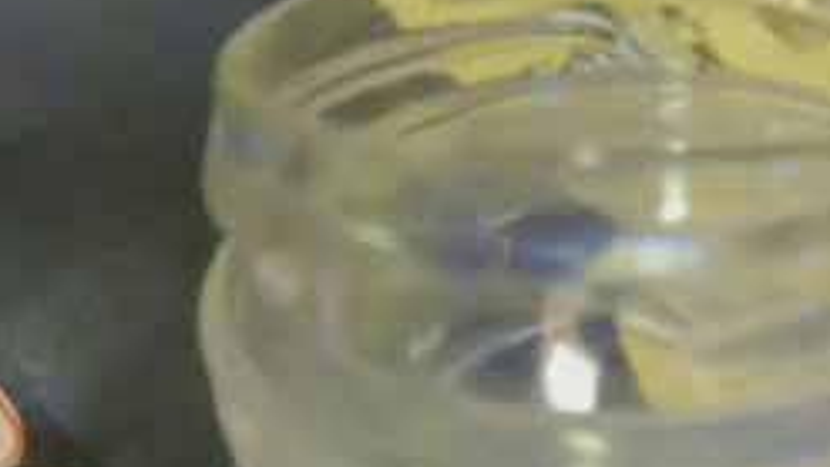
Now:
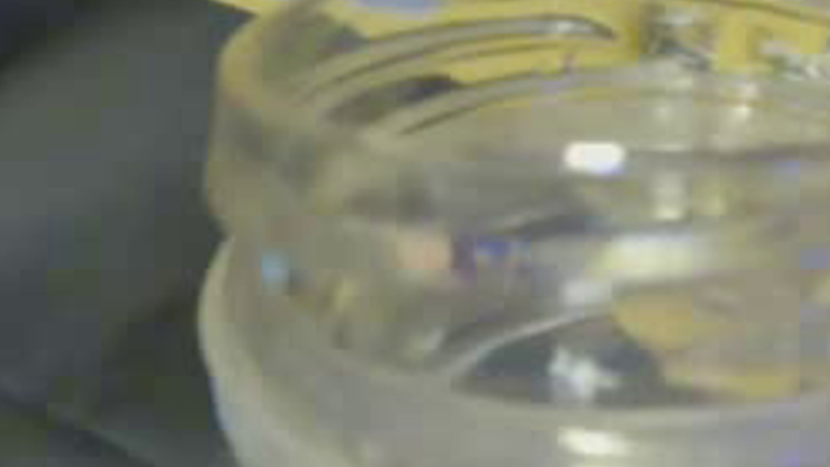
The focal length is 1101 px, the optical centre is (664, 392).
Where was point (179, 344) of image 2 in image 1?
out of view
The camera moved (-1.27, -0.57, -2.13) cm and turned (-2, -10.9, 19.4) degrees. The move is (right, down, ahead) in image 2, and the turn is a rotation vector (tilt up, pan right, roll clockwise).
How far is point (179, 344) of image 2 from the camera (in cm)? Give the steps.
Match in image 1: out of view, so can't triangulate
Depth ≈ 72.5 cm
